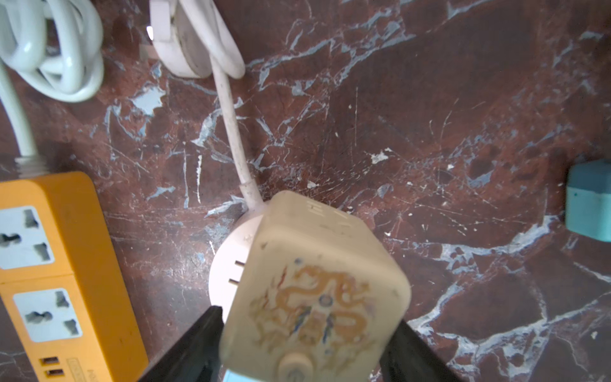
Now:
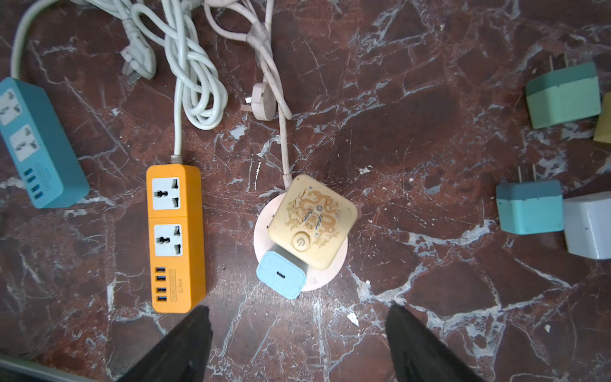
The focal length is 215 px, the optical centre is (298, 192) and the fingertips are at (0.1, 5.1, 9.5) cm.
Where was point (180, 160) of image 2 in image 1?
[40, 166]
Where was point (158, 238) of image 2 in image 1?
[29, 314]
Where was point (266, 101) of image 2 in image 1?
[184, 37]
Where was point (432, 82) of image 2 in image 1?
out of view
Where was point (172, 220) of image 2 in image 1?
[45, 282]
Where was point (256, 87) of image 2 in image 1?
[158, 3]
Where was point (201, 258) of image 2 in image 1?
[126, 320]
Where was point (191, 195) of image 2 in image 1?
[75, 232]
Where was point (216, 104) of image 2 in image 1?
[69, 45]
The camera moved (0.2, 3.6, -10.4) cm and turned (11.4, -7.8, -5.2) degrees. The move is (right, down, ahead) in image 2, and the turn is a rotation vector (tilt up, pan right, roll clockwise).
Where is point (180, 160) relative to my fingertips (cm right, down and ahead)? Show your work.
In image 1: (40, 166)
Lens distortion: small
With the camera's turn undone = (40, 166) rotated by (-11.4, 7.8, 5.2) degrees = (105, 191)
Parallax in x = 105 − 180 = -75 px
Pixels from centre = 105 − 298 = -193 px
Depth = (focal length × move right − pixels from centre × move ahead) ÷ parallax = (215 × 0.2 − (-193) × (-10.4)) ÷ (-75) = (43 − 2007.2) ÷ (-75) = -1964.2 ÷ (-75) = 26.2 cm
Right of the camera ≈ -14.4 cm
Down from the camera ≈ -3.6 cm
From the fingertips = (right, down, depth) − fingertips = (-14.4, -3.6, 26.2) − (0.1, 5.1, 9.5) = (-14.5, -8.7, 16.7) cm
Between the fingers? no
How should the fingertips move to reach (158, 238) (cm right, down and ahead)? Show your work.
In image 1: (29, 314)
Lens distortion: small
With the camera's turn undone = (29, 314) rotated by (-11.4, 7.8, 5.2) degrees = (57, 328)
Parallax in x = 57 − 158 = -101 px
Pixels from centre = 57 − 298 = -241 px
Depth = (focal length × move right − pixels from centre × move ahead) ÷ parallax = (215 × 0.2 − (-241) × (-10.4)) ÷ (-101) = (43 − 2506.4) ÷ (-101) = -2463.4 ÷ (-101) = 24.4 cm
Right of the camera ≈ -15.8 cm
Down from the camera ≈ 4.9 cm
From the fingertips = (right, down, depth) − fingertips = (-15.8, 4.9, 24.4) − (0.1, 5.1, 9.5) = (-15.9, -0.2, 14.9) cm
Between the fingers? no
